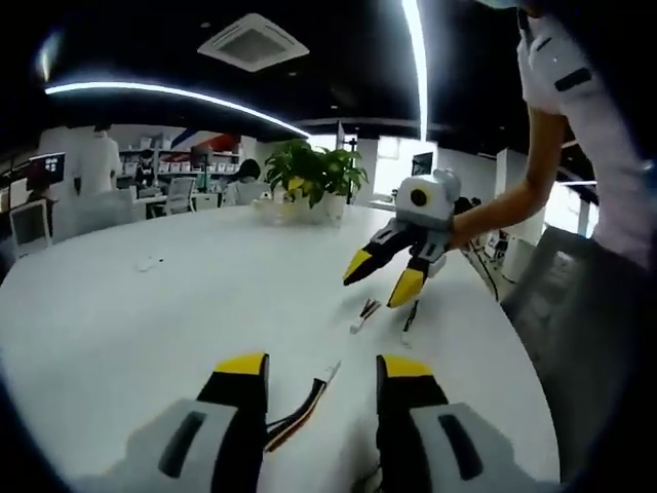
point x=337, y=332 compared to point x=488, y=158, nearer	Point x=337, y=332.
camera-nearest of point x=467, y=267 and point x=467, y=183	Point x=467, y=267.
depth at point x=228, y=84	266.1 centimeters.
